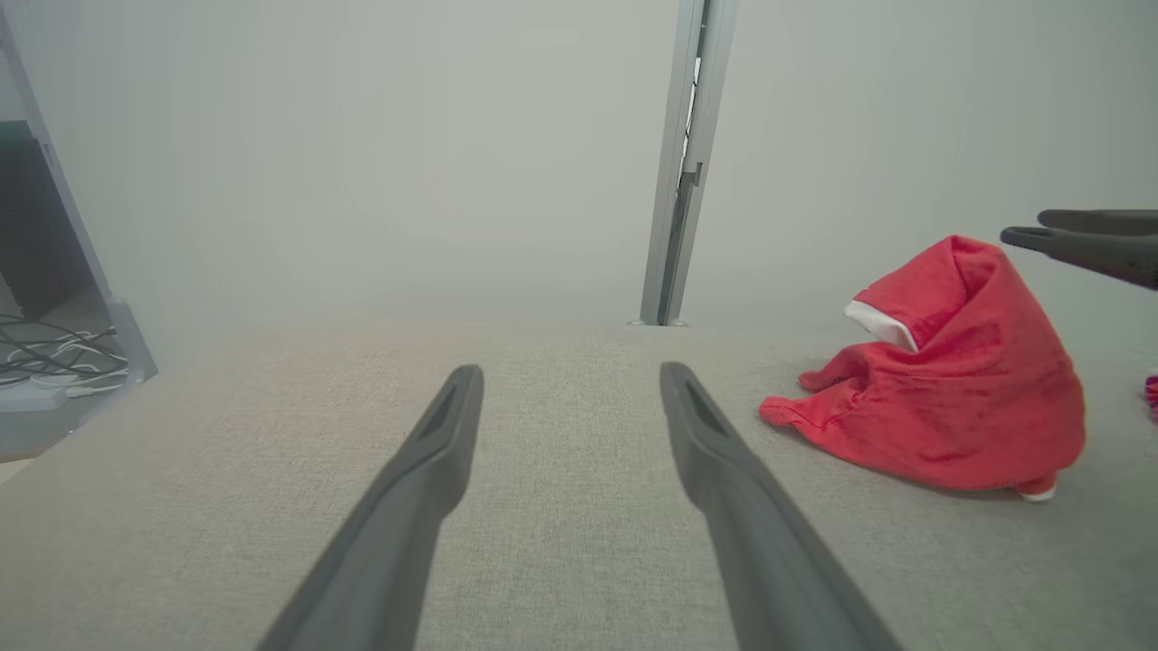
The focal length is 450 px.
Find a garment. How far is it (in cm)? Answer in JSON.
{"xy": [941, 388], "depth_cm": 25.6}
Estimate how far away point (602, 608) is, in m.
0.201
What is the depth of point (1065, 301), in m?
0.725
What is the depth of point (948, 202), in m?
0.662
